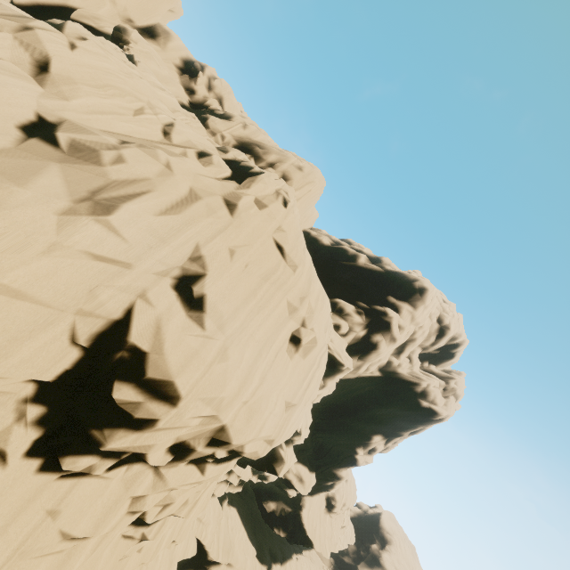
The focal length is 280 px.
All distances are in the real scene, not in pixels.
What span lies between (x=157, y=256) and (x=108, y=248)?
1.34m

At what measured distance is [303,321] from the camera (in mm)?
13531

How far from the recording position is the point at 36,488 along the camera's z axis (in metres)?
7.70

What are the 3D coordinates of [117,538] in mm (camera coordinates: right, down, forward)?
(-6351, 9585, 10781)

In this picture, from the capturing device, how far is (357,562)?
78.6 metres

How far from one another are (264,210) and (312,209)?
72.0 ft

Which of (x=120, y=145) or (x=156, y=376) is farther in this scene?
(x=120, y=145)

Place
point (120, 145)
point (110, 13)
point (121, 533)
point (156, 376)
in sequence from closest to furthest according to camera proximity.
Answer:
point (156, 376) < point (120, 145) < point (121, 533) < point (110, 13)

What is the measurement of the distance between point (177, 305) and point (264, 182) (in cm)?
791

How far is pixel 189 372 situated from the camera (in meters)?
8.86

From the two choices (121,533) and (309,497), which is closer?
(121,533)

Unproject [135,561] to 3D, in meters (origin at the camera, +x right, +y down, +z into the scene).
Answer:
(-7.18, 13.32, 13.73)

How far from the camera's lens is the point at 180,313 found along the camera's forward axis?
932 cm

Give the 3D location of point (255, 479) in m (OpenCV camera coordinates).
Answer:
(-3.05, 19.91, 29.16)

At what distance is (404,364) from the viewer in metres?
33.1

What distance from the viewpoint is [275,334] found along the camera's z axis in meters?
12.4

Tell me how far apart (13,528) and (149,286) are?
270 inches

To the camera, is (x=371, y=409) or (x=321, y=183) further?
(x=371, y=409)

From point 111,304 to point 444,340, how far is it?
37.0 metres

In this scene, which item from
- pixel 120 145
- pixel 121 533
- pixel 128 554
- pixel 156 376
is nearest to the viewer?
pixel 156 376

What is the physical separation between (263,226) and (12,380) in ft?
29.2

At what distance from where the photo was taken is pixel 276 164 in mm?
21078

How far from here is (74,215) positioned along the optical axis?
6656mm
